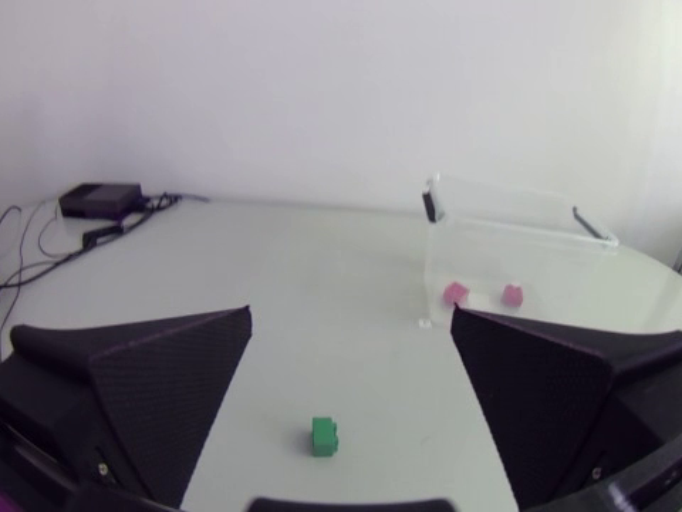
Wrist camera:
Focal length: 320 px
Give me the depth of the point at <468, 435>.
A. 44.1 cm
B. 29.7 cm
B
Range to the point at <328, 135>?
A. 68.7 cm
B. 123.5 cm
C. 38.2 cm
A
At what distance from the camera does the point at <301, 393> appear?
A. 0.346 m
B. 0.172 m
A
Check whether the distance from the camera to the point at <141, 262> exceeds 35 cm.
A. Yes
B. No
A
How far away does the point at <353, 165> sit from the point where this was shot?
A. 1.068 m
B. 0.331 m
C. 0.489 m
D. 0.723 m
D
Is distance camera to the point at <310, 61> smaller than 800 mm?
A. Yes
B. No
A
